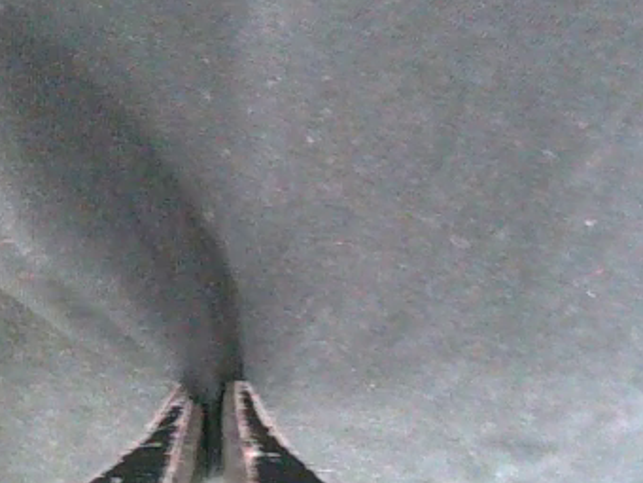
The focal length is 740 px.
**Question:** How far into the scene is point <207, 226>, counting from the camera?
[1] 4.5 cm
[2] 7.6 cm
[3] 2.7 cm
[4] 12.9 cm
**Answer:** 4

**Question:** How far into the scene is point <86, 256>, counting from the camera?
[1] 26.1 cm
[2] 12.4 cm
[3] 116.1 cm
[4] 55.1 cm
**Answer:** 2

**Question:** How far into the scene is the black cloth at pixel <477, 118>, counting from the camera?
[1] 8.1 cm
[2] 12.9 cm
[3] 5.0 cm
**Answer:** 2

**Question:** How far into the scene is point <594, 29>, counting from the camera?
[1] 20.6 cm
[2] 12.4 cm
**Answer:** 2

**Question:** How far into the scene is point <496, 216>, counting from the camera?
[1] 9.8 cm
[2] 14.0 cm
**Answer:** 2

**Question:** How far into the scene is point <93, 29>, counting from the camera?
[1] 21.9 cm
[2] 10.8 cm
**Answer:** 2

